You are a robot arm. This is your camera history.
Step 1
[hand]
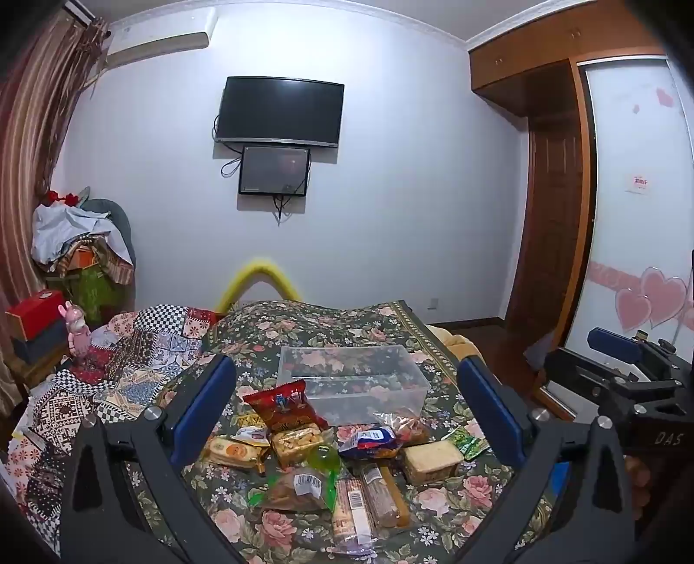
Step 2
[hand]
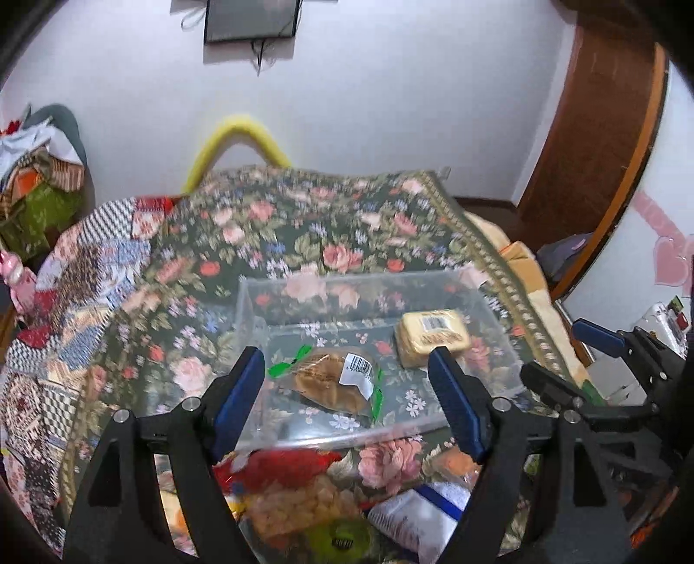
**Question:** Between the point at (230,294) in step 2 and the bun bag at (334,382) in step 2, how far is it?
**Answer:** 0.18 m.

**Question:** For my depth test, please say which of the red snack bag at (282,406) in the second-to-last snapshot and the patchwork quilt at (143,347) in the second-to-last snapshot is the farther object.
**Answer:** The patchwork quilt.

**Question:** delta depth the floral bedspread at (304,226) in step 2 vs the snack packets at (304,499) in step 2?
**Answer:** 0.24 m.

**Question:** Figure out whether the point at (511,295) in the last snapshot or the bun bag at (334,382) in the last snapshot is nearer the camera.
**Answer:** The bun bag at (334,382) in the last snapshot.

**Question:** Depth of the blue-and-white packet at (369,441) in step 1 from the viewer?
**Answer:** 0.27 m.

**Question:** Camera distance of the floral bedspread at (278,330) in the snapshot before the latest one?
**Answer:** 0.67 m.

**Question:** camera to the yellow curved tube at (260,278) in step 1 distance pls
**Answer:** 1.59 m.

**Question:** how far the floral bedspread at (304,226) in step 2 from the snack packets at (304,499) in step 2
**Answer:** 0.35 m.

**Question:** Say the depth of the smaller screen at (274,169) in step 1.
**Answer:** 1.37 m.

